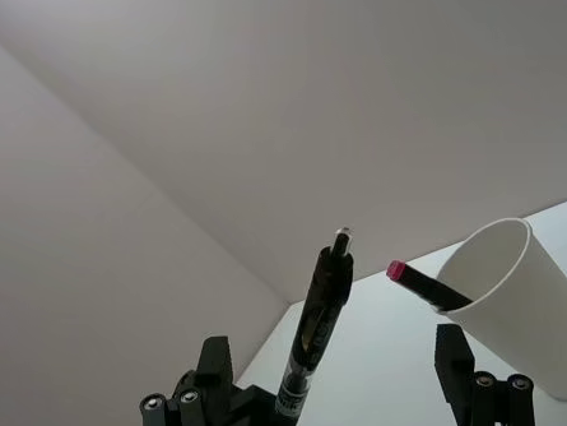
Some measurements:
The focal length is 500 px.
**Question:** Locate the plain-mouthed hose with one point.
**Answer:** No plain-mouthed hose in this image

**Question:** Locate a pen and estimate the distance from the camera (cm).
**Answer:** (317, 319), 17.2 cm

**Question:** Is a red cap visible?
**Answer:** Yes

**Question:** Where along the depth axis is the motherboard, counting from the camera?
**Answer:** Not in the image

